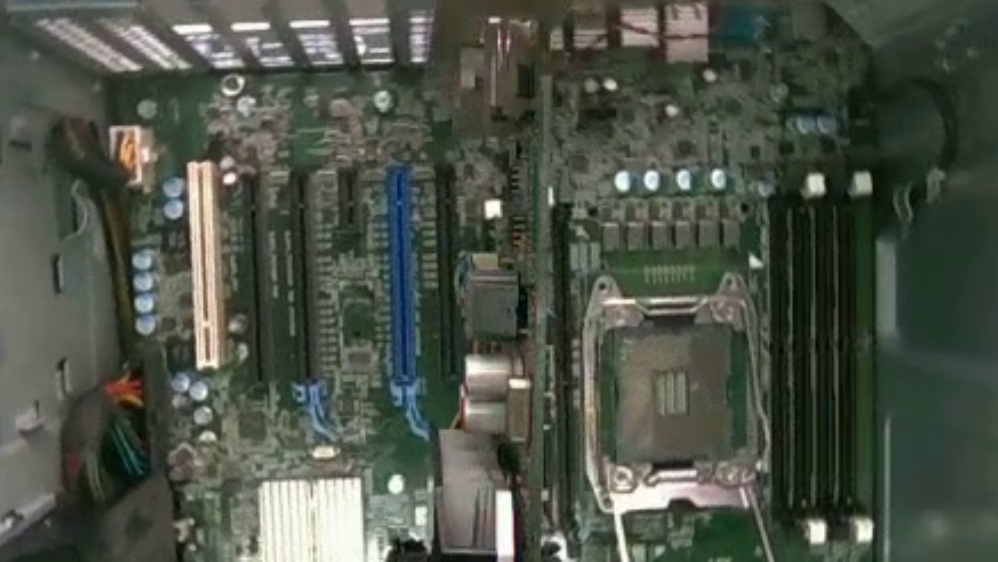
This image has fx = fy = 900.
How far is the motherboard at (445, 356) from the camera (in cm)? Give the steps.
Real size ≈ 30.5 cm
Opposite edges: (170, 371), (870, 335)
Apparent size = √((870 − 170)² + (371 − 335)²) = 701 px
Distance from the camera = focal length × real size ÷ apparent size = 900 × 30.5 ÷ 701 = 39.2 cm
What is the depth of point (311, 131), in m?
0.385
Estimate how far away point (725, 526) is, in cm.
39.5
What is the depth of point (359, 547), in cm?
38.9
